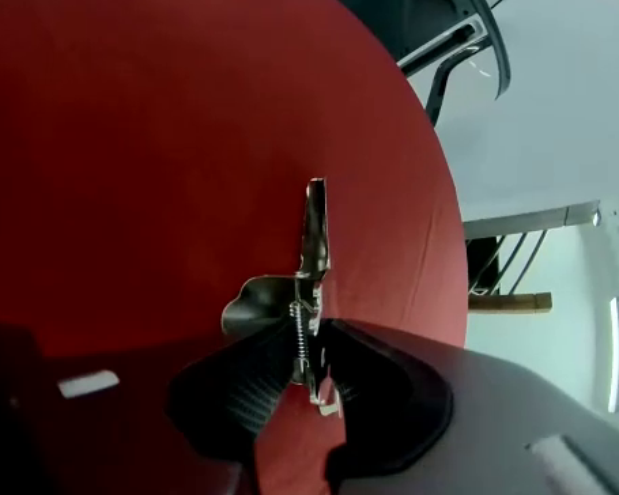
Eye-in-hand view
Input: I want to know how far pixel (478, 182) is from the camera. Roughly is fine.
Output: The estimated depth of pixel (478, 182) from the camera is 667 millimetres.
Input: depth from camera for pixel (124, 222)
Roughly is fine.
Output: Pixel (124, 222) appears at a camera distance of 79 millimetres.
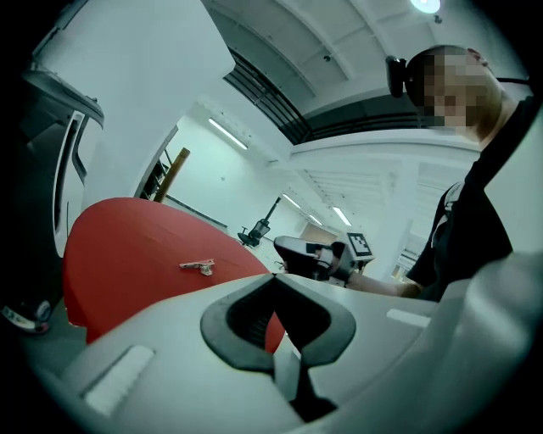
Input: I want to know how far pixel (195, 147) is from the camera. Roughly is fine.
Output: The estimated depth of pixel (195, 147) from the camera is 2907 millimetres.
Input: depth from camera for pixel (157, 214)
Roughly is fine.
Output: Pixel (157, 214) appears at a camera distance of 585 millimetres.
